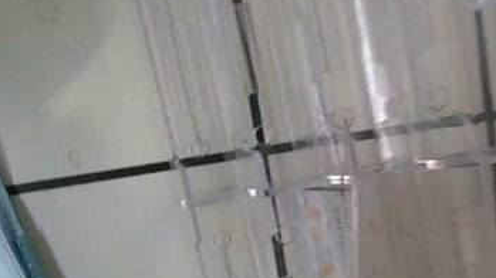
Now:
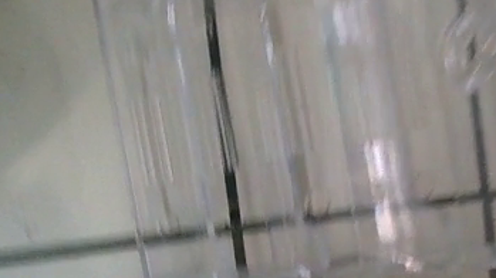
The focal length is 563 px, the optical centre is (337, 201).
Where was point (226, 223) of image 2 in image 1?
[254, 142]
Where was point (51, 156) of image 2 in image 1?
[88, 86]
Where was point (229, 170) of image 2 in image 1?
[252, 95]
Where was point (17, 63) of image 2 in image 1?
out of view
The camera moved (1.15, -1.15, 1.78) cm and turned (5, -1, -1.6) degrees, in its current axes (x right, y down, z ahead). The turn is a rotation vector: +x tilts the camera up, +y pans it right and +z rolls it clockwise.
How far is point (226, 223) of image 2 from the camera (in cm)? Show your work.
Same point in image 1: (254, 142)
Lens distortion: small
Without the rotation = (254, 142) rotated by (-5, 1, 1.6) degrees = (265, 189)
Disparity in x = 265 - 226 = 39 px
Pixels from centre = 265 - 337 = -72 px
Depth = (focal length * move right - pixels from centre * move ahead) / disparity = (563 * 1.15 - (-72) * 1.78) / 39 = (647.45 - (-128.16)) / 39 = 775.61 / 39 = 19.9 cm
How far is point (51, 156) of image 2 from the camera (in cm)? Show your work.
Same point in image 1: (88, 86)
Lens distortion: small
Without the rotation = (88, 86) rotated by (-5, 1, 1.6) degrees = (106, 130)
Disparity in x = 106 - 51 = 55 px
Pixels from centre = 106 - 337 = -231 px
Depth = (focal length * move right - pixels from centre * move ahead) / disparity = (563 * 1.15 - (-231) * 1.78) / 55 = (647.45 - (-411.18)) / 55 = 1058.63 / 55 = 19.2 cm
